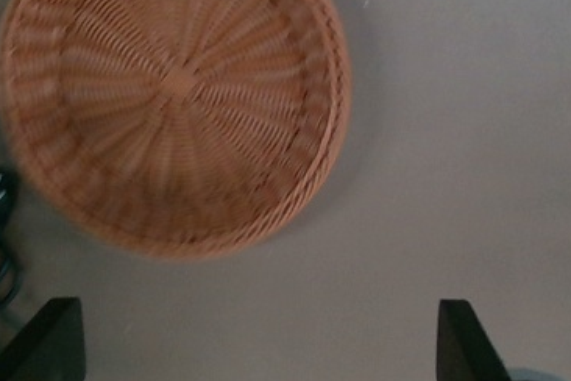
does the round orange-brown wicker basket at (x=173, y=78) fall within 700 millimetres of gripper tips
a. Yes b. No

a.

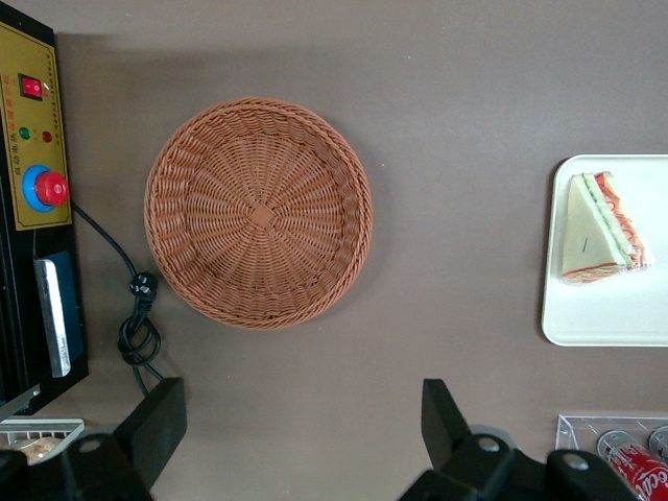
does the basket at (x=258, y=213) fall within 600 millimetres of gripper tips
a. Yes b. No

a.

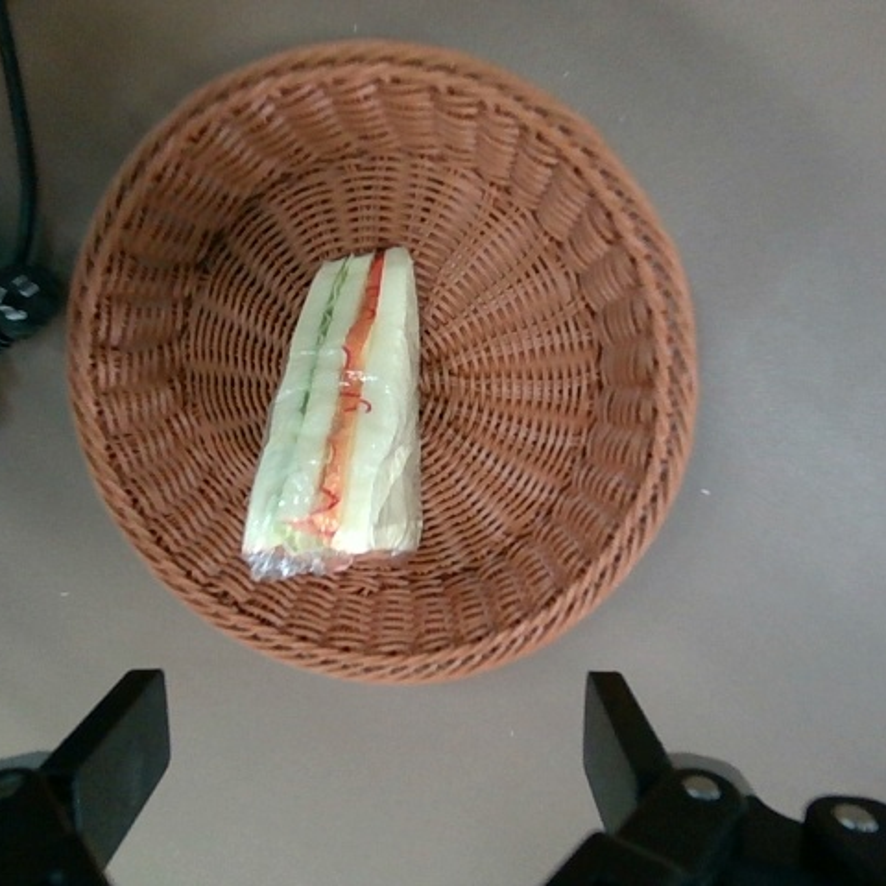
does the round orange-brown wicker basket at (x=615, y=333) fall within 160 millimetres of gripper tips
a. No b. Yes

a.

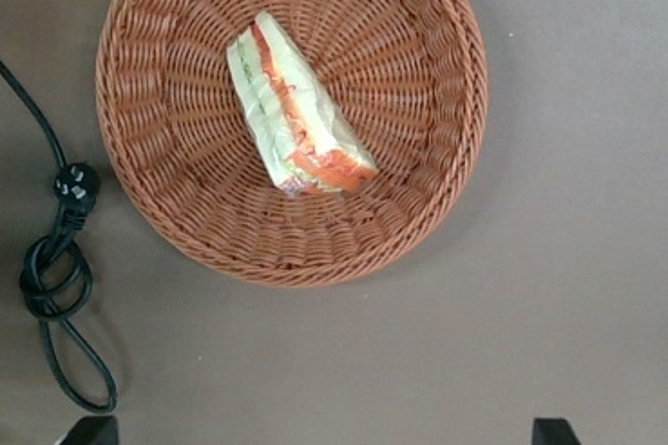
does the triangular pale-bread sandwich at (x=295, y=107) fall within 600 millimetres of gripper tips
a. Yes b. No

a.

